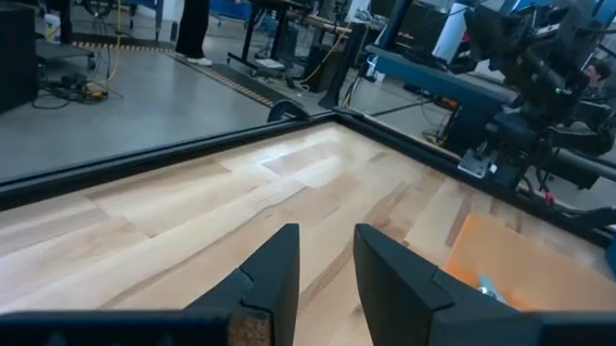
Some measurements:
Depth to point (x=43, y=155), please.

About 186.0cm.

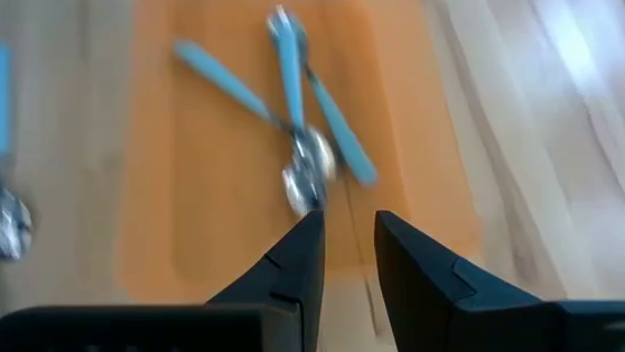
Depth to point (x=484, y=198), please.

About 27.9cm.

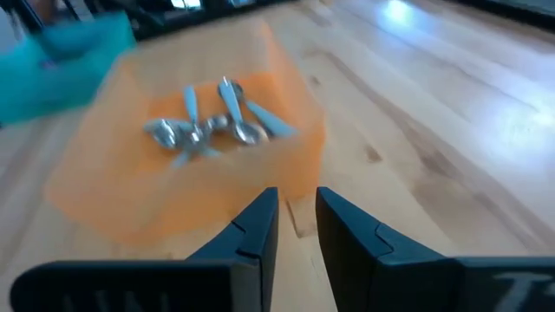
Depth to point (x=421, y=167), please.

About 22.0cm.

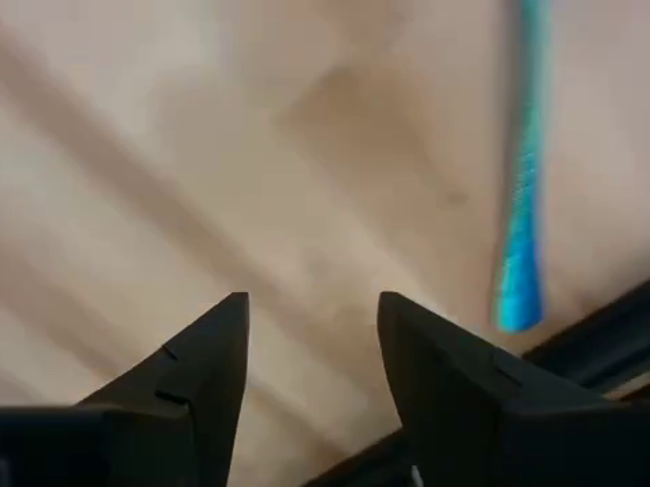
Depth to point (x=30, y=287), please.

About 18.1cm.

